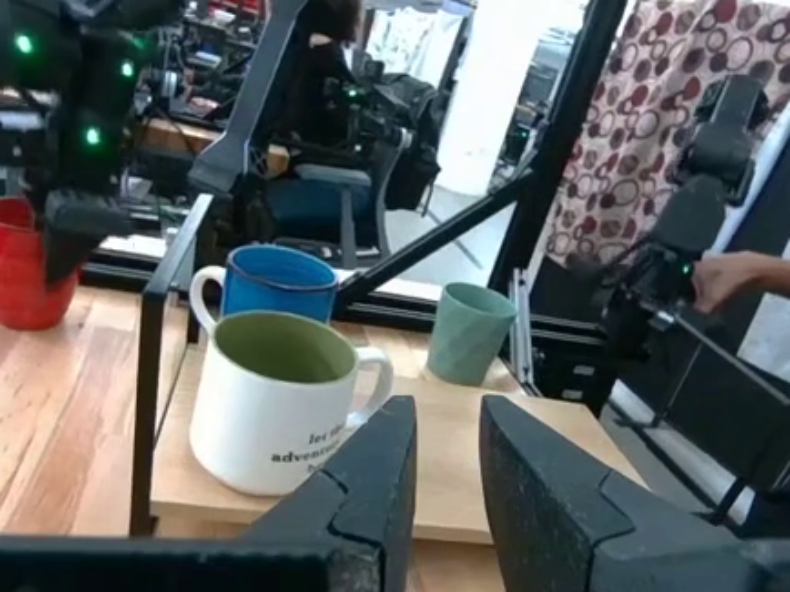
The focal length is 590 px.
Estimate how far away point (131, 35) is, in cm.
44.5
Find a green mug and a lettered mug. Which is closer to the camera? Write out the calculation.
Green mug: at (476, 312), depth ≈ 65.0 cm
Lettered mug: at (273, 421), depth ≈ 34.7 cm
Comparison: 34.7 < 65.0
Closer: lettered mug
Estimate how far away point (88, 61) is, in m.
0.437
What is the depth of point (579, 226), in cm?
309.4
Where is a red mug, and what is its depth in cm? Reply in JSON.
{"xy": [26, 303], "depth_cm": 53.4}
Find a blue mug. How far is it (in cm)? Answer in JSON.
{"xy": [277, 288], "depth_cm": 42.5}
